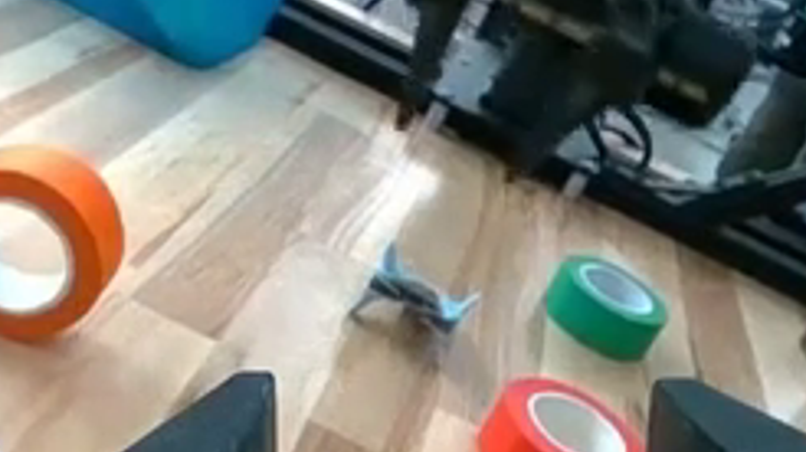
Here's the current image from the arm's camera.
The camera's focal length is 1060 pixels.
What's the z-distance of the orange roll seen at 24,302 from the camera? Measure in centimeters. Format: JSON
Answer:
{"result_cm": 36.2}
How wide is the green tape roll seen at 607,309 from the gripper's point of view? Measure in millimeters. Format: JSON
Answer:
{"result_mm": 59}
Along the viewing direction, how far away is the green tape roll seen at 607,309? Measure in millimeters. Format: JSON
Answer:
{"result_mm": 543}
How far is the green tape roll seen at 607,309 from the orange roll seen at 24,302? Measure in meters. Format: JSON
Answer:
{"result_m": 0.300}
